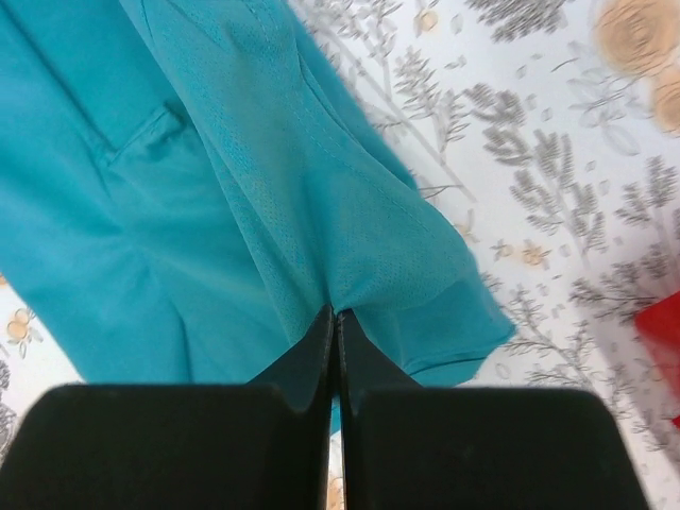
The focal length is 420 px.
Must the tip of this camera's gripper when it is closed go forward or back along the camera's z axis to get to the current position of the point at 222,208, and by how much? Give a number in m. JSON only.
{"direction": "forward", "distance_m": 0.064}

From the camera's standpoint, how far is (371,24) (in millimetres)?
209

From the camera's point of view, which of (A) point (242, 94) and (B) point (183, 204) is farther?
(B) point (183, 204)

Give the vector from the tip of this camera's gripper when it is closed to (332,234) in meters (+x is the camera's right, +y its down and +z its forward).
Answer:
(-0.002, -0.028, 0.004)

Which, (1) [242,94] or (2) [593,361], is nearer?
(1) [242,94]

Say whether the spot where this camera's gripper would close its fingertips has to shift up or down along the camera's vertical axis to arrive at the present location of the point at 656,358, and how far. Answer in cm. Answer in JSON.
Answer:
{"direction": "down", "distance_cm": 3.2}

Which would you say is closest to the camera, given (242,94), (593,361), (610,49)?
(242,94)

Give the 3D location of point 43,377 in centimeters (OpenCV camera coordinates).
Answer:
(-19.0, 7.5, 26.4)

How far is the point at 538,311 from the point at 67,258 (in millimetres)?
266

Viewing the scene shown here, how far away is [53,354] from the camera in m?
0.260

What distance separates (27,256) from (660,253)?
347mm

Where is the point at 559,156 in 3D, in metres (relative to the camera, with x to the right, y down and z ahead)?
(0.112, -0.053, 0.211)

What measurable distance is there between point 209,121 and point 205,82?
1.6cm

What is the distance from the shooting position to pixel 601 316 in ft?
0.733

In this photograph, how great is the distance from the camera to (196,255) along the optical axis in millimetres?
217

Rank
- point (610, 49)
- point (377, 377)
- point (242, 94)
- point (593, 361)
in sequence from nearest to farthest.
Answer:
1. point (377, 377)
2. point (242, 94)
3. point (610, 49)
4. point (593, 361)

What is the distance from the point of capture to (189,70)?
159 millimetres

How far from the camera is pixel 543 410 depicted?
3.2cm

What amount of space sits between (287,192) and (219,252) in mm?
73

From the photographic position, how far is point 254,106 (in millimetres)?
164

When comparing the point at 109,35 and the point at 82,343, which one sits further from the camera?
the point at 82,343

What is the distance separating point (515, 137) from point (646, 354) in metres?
0.138

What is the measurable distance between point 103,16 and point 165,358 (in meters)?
0.186

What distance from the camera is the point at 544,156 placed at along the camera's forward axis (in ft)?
0.696

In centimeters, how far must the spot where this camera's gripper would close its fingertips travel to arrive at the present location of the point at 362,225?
3.3

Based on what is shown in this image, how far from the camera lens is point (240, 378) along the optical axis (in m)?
0.224

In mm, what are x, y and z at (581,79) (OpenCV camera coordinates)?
(119, -89, 204)
